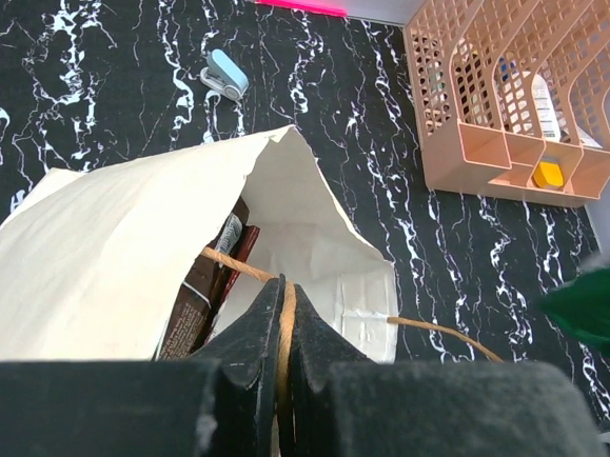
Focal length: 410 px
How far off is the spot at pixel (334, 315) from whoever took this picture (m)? 0.355
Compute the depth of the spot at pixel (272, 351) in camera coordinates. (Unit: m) 0.088
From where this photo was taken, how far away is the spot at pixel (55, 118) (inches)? 19.1
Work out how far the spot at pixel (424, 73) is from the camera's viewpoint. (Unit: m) 0.706
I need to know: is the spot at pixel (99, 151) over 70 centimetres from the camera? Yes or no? no
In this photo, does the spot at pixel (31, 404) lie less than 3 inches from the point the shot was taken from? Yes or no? yes
